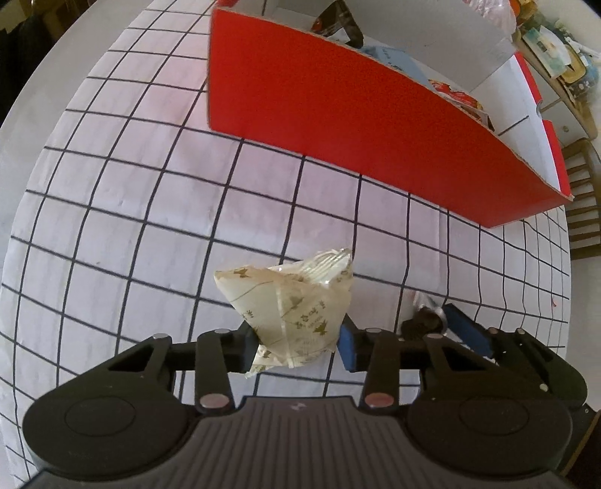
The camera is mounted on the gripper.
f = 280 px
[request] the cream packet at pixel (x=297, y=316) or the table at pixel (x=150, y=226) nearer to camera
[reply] The cream packet.
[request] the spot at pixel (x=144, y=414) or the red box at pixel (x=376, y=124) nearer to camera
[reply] The spot at pixel (x=144, y=414).
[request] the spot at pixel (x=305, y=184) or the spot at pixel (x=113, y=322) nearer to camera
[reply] The spot at pixel (x=113, y=322).
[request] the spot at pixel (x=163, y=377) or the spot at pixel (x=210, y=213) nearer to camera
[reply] The spot at pixel (x=163, y=377).
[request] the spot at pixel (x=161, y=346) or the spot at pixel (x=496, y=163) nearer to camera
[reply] The spot at pixel (x=161, y=346).
